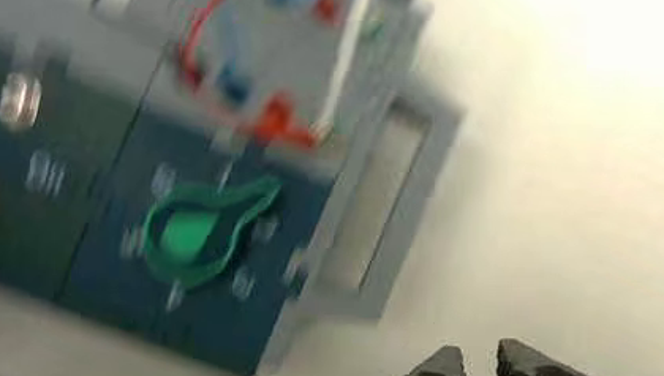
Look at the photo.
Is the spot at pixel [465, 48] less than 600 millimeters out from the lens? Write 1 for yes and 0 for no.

1

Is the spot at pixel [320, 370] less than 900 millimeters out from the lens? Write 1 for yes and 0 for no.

1

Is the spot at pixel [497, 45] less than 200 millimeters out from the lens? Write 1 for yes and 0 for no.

0

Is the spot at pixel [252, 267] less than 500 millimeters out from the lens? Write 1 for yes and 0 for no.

1

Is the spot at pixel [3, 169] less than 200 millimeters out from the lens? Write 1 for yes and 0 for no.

0

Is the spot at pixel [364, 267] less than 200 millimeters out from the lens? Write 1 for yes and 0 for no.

0

